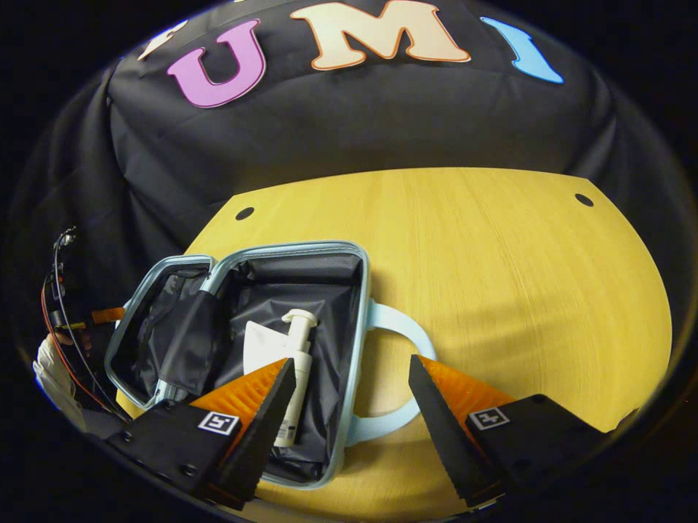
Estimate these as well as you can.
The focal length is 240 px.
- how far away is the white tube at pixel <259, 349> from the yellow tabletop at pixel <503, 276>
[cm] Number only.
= 35.2
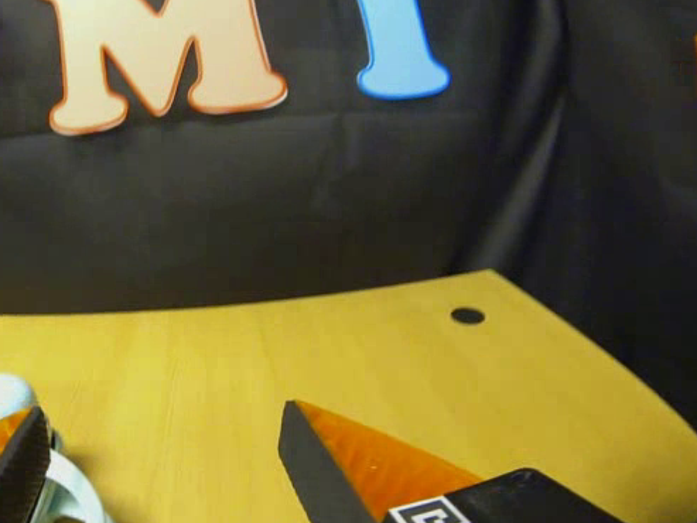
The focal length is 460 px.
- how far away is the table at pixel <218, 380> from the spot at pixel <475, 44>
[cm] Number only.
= 74.4
